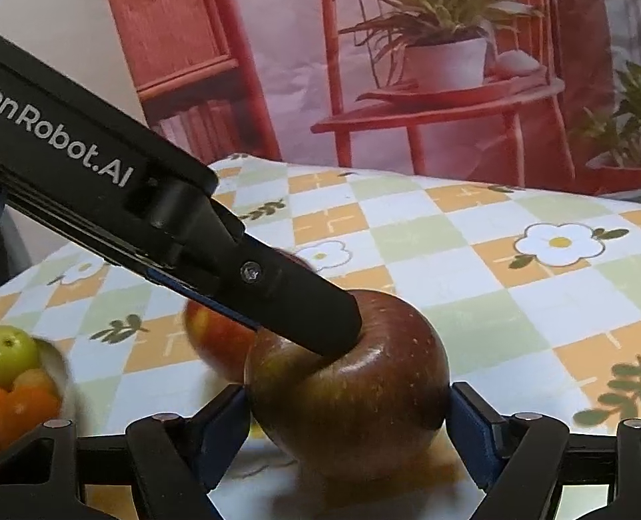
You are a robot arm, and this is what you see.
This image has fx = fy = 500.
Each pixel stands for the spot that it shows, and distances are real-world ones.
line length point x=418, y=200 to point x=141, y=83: 596mm
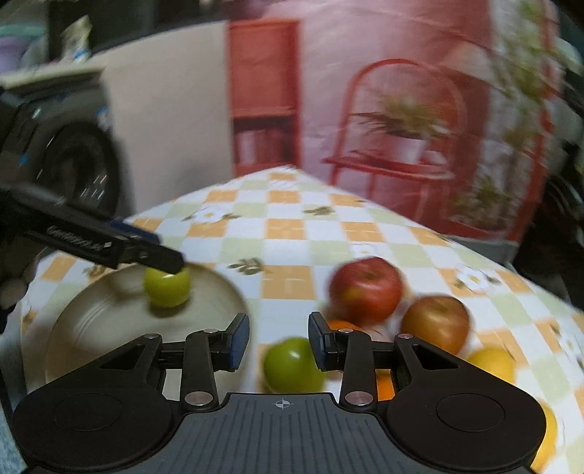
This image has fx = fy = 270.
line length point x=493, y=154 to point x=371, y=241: 791mm
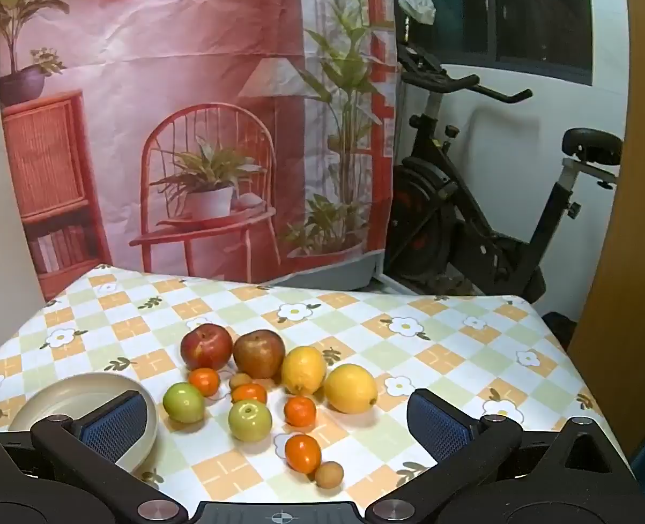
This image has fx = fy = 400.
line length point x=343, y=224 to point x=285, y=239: 241mm
